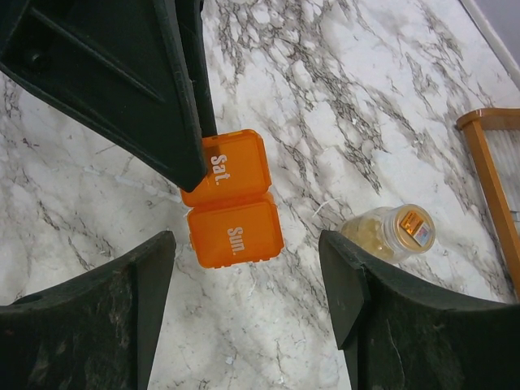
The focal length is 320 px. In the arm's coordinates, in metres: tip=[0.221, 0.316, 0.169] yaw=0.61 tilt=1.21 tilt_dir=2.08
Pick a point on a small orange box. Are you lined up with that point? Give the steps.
Small orange box: at (242, 233)
Spot straight below the gripper: (246, 235)
Offset right in the image ≈ -0.004 m
Offset up in the image ≈ -0.001 m
Image right, in the arm's axes = (cos(yaw), sin(yaw)) = (cos(0.61), sin(0.61)) = (0.820, 0.573)
Image up, in the arm's axes = (-sin(yaw), cos(yaw)) = (-0.573, 0.820)
Move = offset right × image right + offset up × image up = -0.004 × (0.820, 0.573) + (-0.001) × (-0.573, 0.820) = (-0.003, -0.003) m
New position = tip + move = (0.221, 0.316) + (-0.003, -0.003) = (0.218, 0.313) m
Distance to move = √((-0.003)² + (-0.003)²) = 0.004 m
Lined up (within 0.02 m)? 0.004 < 0.02, so yes
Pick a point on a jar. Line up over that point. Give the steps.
Jar: at (391, 233)
Spot straight below the gripper: (246, 235)
Offset right in the image ≈ 0.129 m
Offset up in the image ≈ 0.019 m
Image right, in the arm's axes = (cos(yaw), sin(yaw)) = (cos(0.61), sin(0.61)) = (0.820, 0.573)
Image up, in the arm's axes = (-sin(yaw), cos(yaw)) = (-0.573, 0.820)
Move = offset right × image right + offset up × image up = 0.129 × (0.820, 0.573) + 0.019 × (-0.573, 0.820) = (0.095, 0.089) m
New position = tip + move = (0.221, 0.316) + (0.095, 0.089) = (0.316, 0.405) m
Distance to move = √(0.095² + 0.089²) = 0.130 m
Lined up to begin with (within 0.02 m)? 0.130 ≥ 0.02, so no
